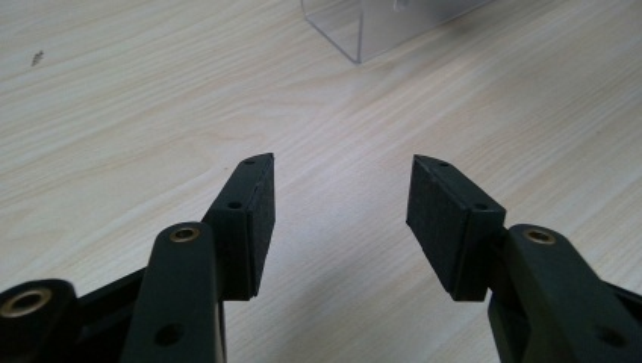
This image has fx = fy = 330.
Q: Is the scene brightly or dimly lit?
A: Fairly bright, with soft shadows
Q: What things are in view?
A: Black gripper jaws, a clear plastic object, a wood-grain surface
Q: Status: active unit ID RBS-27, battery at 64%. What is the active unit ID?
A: The active unit ID is RBS-27.
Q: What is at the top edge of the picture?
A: It is a clear plastic object with straight edges, only partly in view.
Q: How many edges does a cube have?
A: A cube has 12 edges.
Q: Could you check which is nearer to the camera, the point located at (364, 31) or point (377, 283)?
A: Point (377, 283) is in front.
